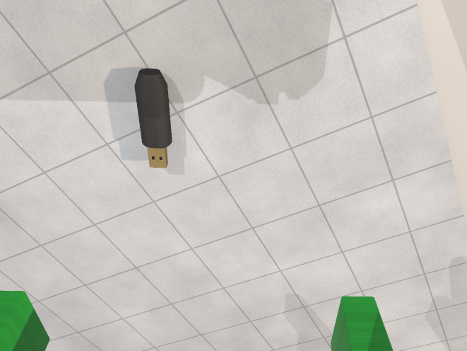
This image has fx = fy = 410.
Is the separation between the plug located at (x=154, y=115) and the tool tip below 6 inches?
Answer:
yes
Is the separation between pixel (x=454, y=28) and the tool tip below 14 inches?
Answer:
yes
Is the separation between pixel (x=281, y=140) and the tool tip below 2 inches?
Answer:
no
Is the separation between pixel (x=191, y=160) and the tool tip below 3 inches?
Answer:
no
